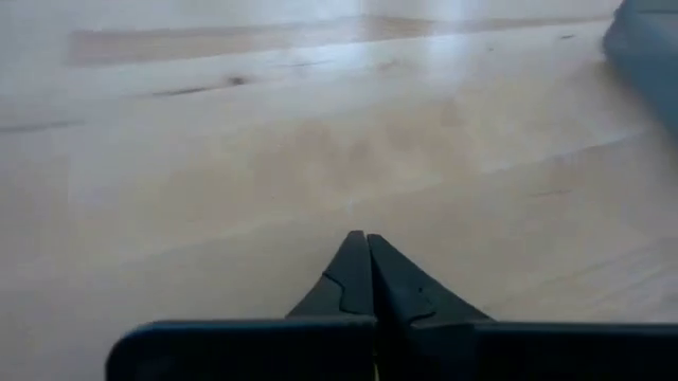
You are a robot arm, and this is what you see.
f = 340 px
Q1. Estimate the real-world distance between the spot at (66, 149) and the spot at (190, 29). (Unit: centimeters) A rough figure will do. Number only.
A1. 7

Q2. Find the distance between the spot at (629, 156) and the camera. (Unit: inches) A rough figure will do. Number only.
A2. 7

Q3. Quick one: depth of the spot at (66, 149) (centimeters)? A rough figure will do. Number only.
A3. 12

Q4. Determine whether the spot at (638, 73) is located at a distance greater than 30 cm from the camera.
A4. No

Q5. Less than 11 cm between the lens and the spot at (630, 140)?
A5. No

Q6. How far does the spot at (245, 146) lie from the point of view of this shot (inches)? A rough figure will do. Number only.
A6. 5

